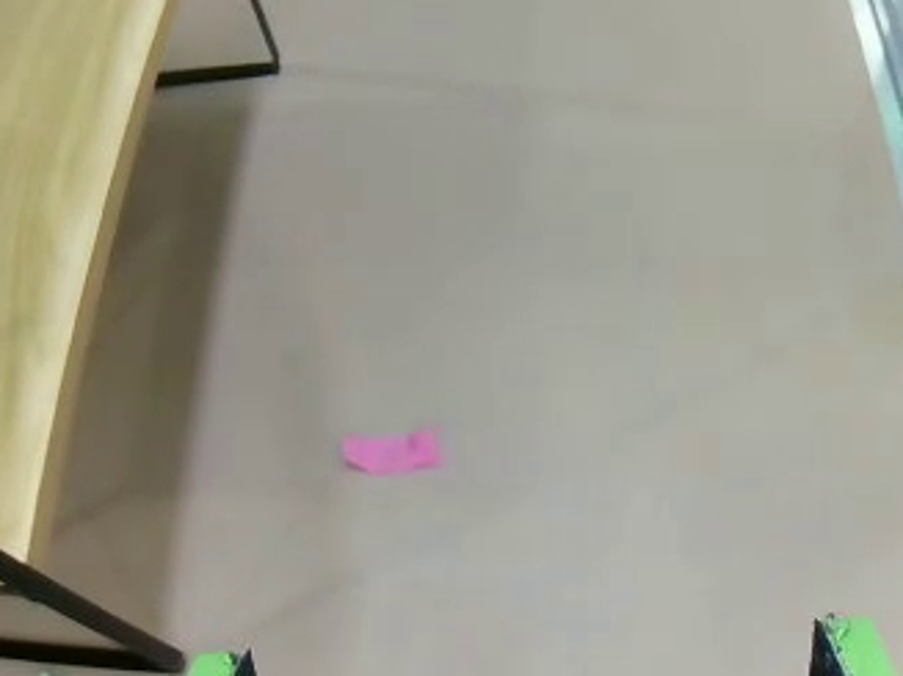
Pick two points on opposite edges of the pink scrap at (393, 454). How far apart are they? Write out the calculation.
Actual size ~ 5.1 cm
Endpoints: (343, 458), (440, 451)
Size in pixels = sqrt((440 - 343)**2 + (458 - 451)**2) = 97 px
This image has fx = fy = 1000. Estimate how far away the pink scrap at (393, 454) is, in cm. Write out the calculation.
Depth = focal length * actual size / size in pixels = 1000 * 5.1 / 97 = 52.6 cm
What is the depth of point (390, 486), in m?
0.514
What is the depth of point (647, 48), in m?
0.635
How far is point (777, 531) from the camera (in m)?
0.480
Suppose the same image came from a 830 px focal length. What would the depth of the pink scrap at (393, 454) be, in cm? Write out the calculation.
Depth = focal length * actual size / size in pixels = 830 * 5.1 / 97 = 43.6 cm
